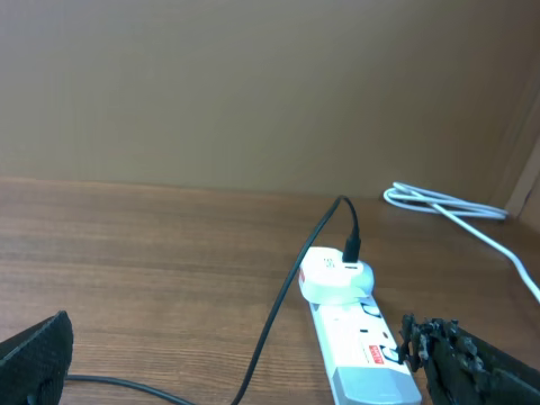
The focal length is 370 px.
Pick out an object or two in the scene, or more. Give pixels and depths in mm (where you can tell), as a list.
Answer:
- charger [335, 278]: 353 mm
- socket [360, 340]: 319 mm
- white cord [455, 212]

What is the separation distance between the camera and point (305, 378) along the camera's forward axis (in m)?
0.305

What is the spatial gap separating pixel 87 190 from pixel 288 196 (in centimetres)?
33.5

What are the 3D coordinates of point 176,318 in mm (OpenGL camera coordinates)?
(-90, -112, -345)

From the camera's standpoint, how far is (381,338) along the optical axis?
0.328m

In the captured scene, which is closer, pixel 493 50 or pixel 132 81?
pixel 132 81

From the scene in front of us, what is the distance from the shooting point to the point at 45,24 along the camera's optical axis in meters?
0.506

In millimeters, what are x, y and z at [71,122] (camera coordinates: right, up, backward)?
(-319, 129, -566)

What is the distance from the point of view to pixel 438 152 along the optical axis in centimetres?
66.4

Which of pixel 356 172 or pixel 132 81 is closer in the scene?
pixel 132 81

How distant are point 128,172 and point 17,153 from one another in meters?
0.182

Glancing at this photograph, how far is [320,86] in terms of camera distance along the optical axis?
1.936 ft

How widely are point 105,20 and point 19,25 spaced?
123 millimetres

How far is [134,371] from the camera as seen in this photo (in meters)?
0.287

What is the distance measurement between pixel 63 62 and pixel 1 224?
25.5cm

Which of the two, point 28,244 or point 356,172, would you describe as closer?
point 28,244

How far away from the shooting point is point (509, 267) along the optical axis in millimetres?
520

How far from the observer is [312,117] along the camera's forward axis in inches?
24.03
